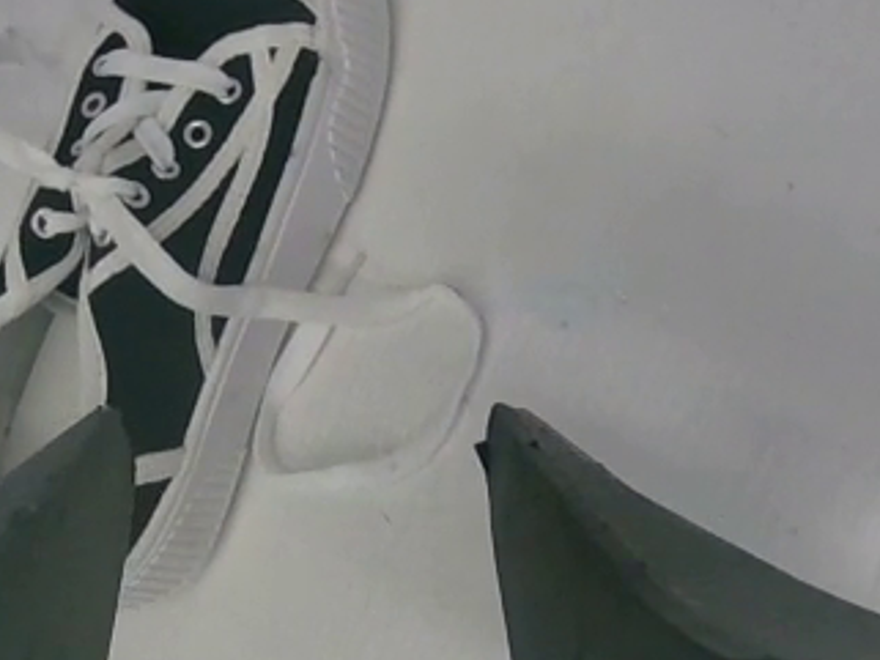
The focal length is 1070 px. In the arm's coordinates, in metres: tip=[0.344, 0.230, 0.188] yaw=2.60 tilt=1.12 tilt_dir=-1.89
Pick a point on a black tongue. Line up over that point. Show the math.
Black tongue: pixel (185, 15)
Where the gripper would land: (568, 473)
Gap right in the picture ≈ -0.103 m
Gap up in the picture ≈ 0.141 m
Picture right, in the arm's axes = (cos(yaw), sin(yaw)) = (cos(2.60), sin(2.60)) = (-0.857, 0.516)
Picture up, in the arm's axes = (-sin(yaw), cos(yaw)) = (-0.516, -0.857)
Move = gap right × picture right + gap up × picture up = -0.103 × (-0.857, 0.516) + 0.141 × (-0.516, -0.857) = (0.016, -0.174) m
Goal = tip + move = (0.344, 0.230) + (0.016, -0.174) = (0.360, 0.056) m
Length of the move = √(0.016² + (-0.174)²) = 0.175 m
Lined up before moving (within 0.02 m)? 0.175 ≥ 0.02, so no
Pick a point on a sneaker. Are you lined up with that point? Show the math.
Sneaker: pixel (196, 179)
Where the gripper would land: (568, 473)
Gap right in the picture ≈ -0.095 m
Gap up in the picture ≈ 0.085 m
Picture right, in the arm's axes = (cos(yaw), sin(yaw)) = (cos(2.60), sin(2.60)) = (-0.857, 0.516)
Picture up, in the arm's axes = (-sin(yaw), cos(yaw)) = (-0.516, -0.857)
Move = gap right × picture right + gap up × picture up = -0.095 × (-0.857, 0.516) + 0.085 × (-0.516, -0.857) = (0.038, -0.122) m
Goal = tip + move = (0.344, 0.230) + (0.038, -0.122) = (0.382, 0.108) m
Length of the move = √(0.038² + (-0.122)²) = 0.128 m
Lined up (within 0.02 m)? 0.128 ≥ 0.02, so no
